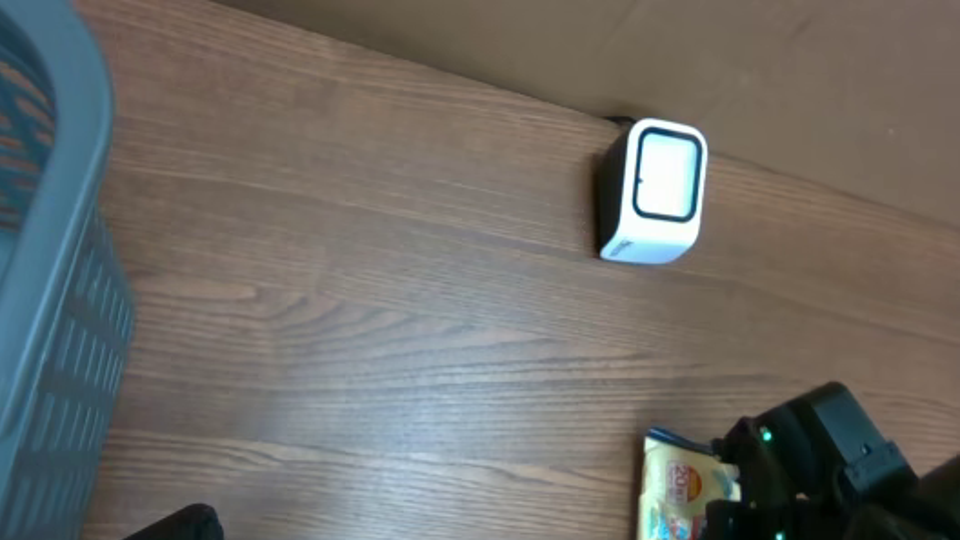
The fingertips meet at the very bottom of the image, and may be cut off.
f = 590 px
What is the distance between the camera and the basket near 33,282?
~19.5 centimetres
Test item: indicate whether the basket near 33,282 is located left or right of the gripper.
left
